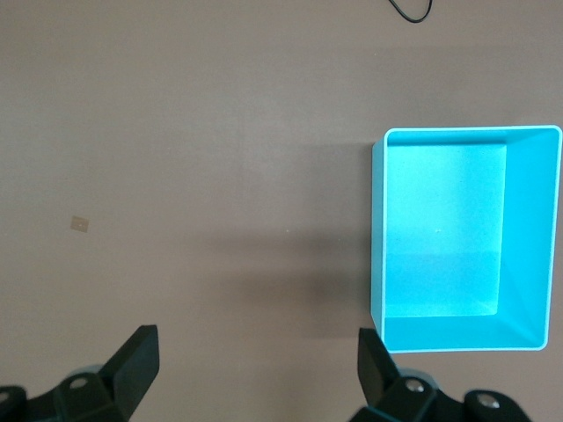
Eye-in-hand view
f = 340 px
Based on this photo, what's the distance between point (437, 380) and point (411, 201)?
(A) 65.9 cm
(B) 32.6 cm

(B) 32.6 cm

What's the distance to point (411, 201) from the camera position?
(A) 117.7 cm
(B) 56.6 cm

(B) 56.6 cm

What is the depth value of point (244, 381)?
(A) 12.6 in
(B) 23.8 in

(B) 23.8 in

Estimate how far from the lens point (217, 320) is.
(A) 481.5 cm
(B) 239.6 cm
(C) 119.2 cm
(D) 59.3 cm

(D) 59.3 cm

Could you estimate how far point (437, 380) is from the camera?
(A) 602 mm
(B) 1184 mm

(A) 602 mm

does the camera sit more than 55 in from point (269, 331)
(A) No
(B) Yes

(A) No

